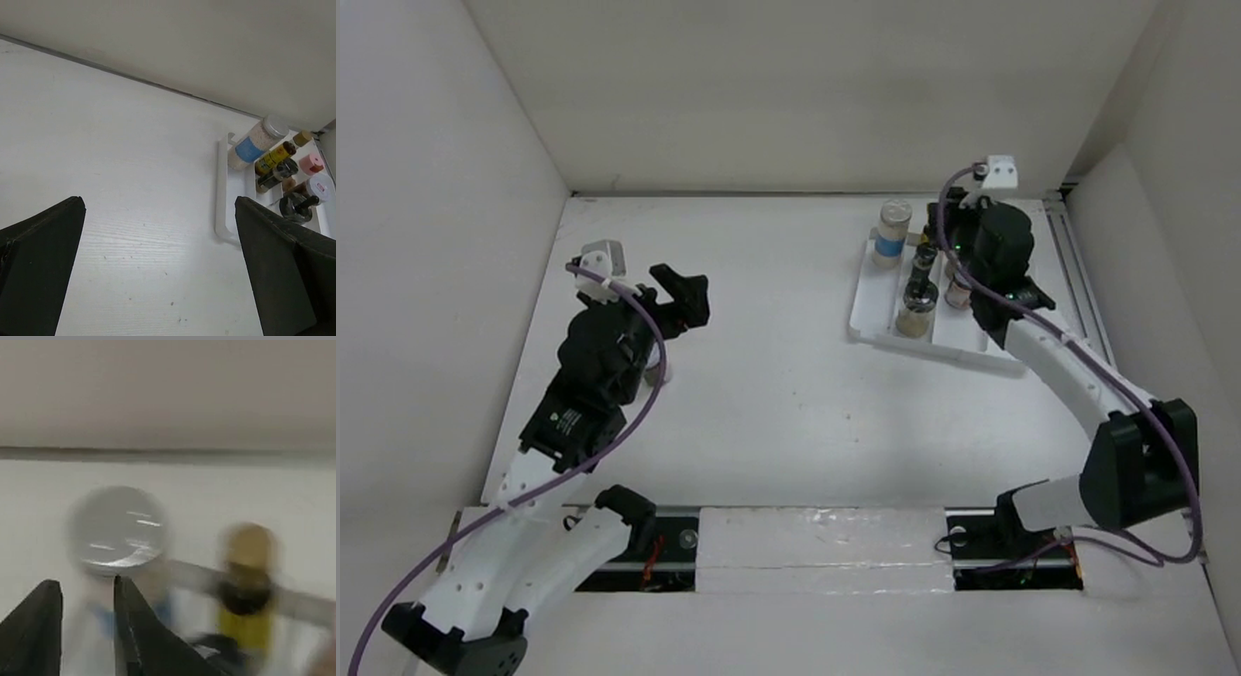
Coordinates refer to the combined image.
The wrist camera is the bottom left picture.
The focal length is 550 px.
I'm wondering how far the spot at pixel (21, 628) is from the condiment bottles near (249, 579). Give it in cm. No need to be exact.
~22 cm
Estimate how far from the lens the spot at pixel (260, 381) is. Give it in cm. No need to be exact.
~49 cm
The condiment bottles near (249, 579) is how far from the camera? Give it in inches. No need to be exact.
~12 in
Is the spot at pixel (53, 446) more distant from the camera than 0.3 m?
Yes
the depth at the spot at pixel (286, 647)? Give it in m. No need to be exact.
~0.42 m
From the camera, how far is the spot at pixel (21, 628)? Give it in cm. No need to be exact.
~10 cm
